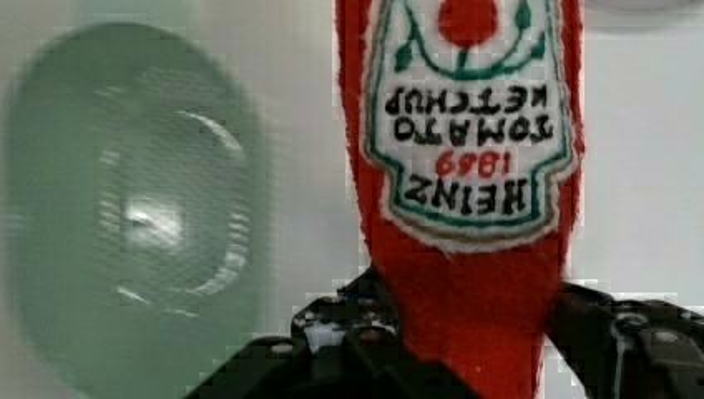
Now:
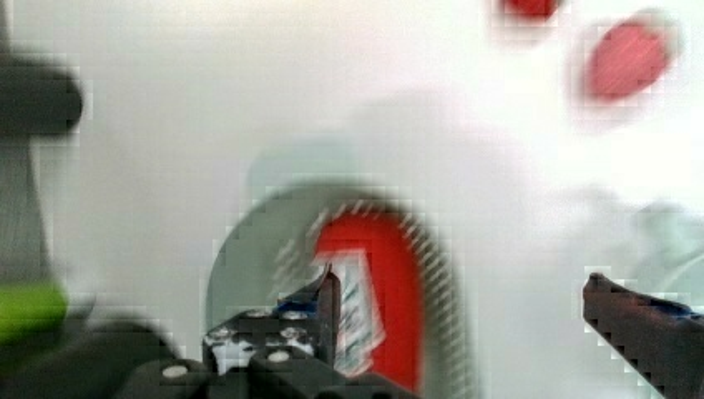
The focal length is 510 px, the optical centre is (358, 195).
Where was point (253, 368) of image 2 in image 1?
on the gripper
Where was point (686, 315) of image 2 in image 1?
on the gripper
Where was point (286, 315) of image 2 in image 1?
on the gripper
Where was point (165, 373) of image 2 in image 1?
on the gripper
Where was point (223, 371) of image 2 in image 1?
on the gripper
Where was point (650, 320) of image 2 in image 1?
on the gripper
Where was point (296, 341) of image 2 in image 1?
on the gripper
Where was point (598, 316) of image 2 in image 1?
on the gripper
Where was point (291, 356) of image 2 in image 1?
on the gripper
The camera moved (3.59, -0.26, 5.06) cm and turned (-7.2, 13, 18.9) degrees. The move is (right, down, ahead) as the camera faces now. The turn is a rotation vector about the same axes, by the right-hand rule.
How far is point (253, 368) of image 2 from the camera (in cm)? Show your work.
Same point in image 1: it moves with the camera, so can't triangulate
Depth ~ 9.8 cm
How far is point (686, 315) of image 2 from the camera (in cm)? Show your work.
Same point in image 1: it moves with the camera, so can't triangulate
Depth ~ 12.8 cm
